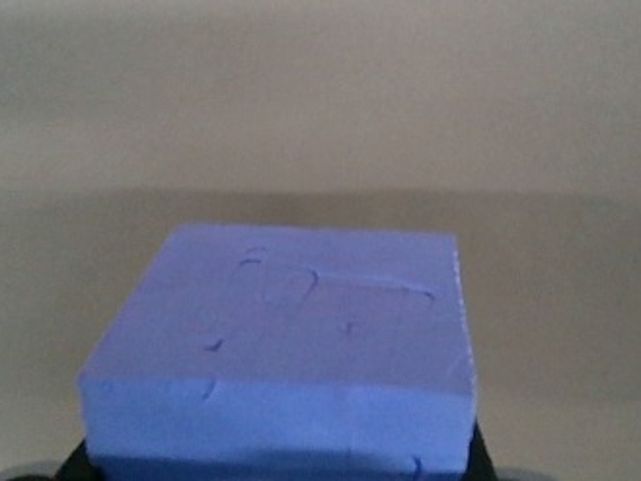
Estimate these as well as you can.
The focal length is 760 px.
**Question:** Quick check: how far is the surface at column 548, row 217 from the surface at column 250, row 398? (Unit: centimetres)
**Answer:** About 12.8 cm.

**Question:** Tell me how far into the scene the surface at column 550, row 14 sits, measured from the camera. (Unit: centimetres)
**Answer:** About 19.1 cm.

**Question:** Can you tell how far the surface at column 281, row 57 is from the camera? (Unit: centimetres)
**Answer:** About 20.3 cm.

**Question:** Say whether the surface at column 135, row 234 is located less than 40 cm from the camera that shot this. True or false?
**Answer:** True.

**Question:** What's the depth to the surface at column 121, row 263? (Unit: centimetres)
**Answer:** About 24.0 cm.

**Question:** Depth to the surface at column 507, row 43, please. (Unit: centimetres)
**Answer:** About 19.5 cm.

